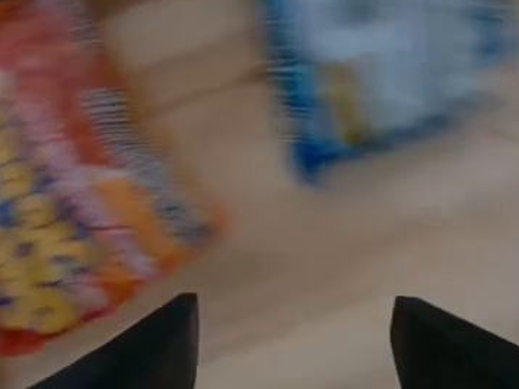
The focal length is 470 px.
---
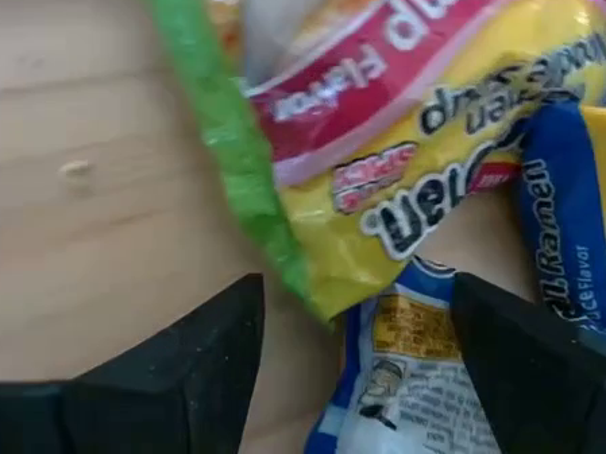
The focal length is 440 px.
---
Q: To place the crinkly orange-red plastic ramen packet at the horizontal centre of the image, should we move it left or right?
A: left
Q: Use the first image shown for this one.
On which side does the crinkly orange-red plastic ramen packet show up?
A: left
